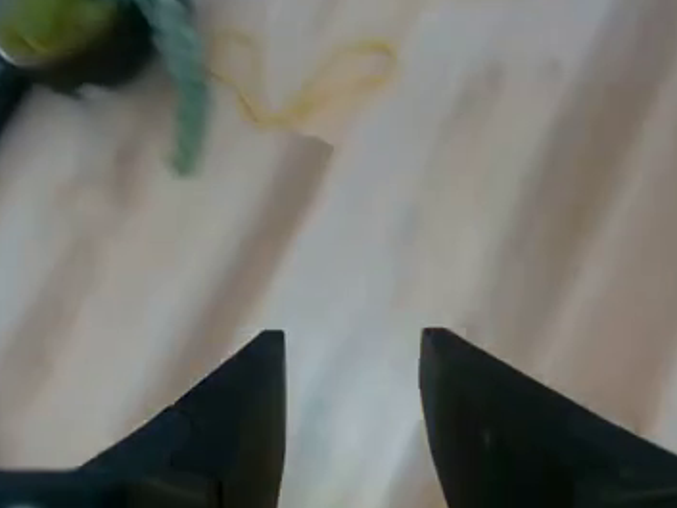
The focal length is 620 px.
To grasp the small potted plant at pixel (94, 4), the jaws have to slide left.
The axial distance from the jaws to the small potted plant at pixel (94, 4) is 0.257 metres.
